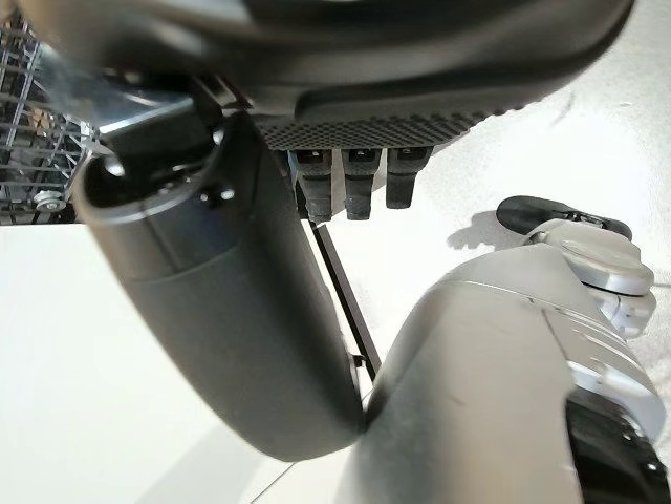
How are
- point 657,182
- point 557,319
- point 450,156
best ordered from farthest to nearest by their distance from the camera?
point 450,156
point 657,182
point 557,319

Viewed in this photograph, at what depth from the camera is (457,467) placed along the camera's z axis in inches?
2.77

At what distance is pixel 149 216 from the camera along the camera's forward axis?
0.151ft

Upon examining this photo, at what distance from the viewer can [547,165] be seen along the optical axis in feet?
2.015

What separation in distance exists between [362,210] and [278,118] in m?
0.123

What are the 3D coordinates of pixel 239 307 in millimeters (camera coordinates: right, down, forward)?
(-17, 8, 57)

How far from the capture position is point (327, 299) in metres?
0.079

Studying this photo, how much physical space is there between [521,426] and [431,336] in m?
0.036

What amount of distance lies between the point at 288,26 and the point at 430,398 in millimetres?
89

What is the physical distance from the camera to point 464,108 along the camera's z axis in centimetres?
6.8

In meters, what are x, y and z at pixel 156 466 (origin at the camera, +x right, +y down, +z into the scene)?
(-0.223, 0.257, 0.399)

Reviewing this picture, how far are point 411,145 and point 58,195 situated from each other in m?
0.585

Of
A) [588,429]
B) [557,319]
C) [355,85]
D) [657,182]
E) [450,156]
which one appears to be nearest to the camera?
[355,85]

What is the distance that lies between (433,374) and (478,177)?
69.8 centimetres

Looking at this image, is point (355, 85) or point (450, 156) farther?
point (450, 156)

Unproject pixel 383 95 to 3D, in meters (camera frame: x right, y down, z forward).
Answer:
(0.009, -0.032, 0.060)

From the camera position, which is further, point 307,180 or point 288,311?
point 307,180

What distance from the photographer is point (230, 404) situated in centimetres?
7.2

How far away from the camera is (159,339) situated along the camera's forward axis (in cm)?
6.1

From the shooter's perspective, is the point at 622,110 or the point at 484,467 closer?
the point at 484,467

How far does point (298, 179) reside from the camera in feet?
0.513

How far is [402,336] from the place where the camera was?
11.6 centimetres

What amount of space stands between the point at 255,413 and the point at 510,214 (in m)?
0.648
